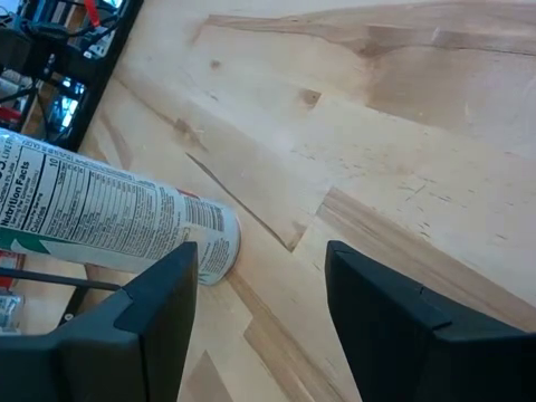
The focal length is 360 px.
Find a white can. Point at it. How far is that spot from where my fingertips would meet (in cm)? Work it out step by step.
Where the fingertips would meet: pixel (269, 264), depth ≈ 10.9 cm
White can: pixel (42, 201), depth ≈ 16.6 cm
Ahead = object depth - fingertip depth = 16.6 - 10.9 = 5.7 cm
Right of the fingertips ≈ -9.8 cm
Down from the fingertips ≈ -1.9 cm
Straight-line distance = √(ahead² + right² + down²) = √(5.7² + (-9.8)² + (-1.9)²) = 11.5 cm
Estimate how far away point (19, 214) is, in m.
0.162
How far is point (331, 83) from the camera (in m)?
0.219
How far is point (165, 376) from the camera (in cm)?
7.5
